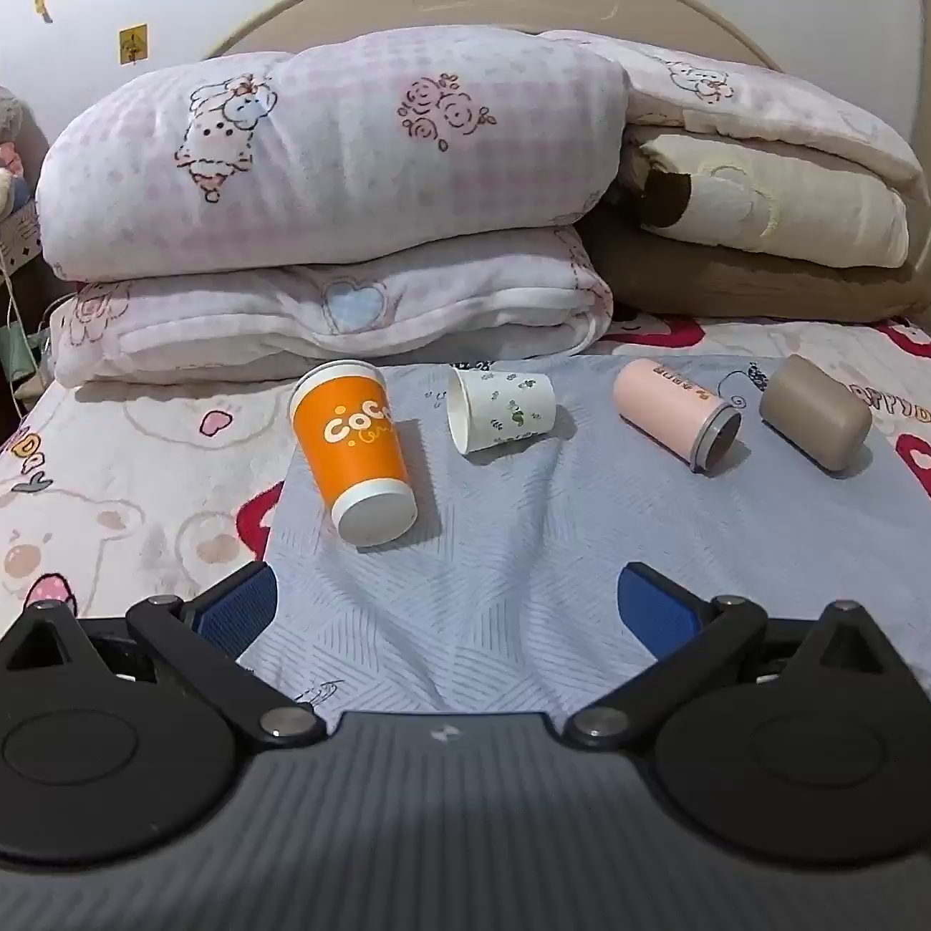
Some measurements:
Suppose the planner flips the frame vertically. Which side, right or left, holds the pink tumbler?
right
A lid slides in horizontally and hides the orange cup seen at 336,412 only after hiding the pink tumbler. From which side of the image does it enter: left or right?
right
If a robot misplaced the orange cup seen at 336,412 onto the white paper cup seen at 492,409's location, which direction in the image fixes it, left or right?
left
